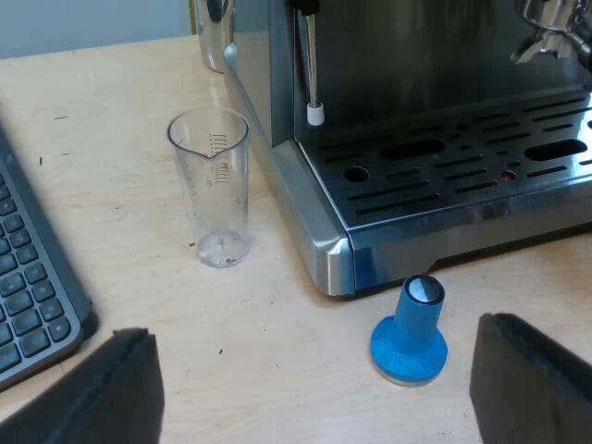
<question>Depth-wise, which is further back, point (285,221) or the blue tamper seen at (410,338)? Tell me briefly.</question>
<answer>Point (285,221) is the more distant one.</answer>
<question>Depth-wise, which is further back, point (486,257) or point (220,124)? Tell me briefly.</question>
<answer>Point (486,257) is the more distant one.</answer>
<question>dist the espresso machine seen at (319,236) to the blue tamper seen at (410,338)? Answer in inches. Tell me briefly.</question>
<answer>Somewhere around 3.6 inches.</answer>
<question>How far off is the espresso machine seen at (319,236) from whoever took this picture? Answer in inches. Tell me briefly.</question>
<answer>The camera is 15.1 inches from the espresso machine seen at (319,236).</answer>
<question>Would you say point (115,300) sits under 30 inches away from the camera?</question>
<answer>yes</answer>
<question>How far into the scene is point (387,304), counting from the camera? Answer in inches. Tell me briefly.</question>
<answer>Looks like 16.1 inches.</answer>
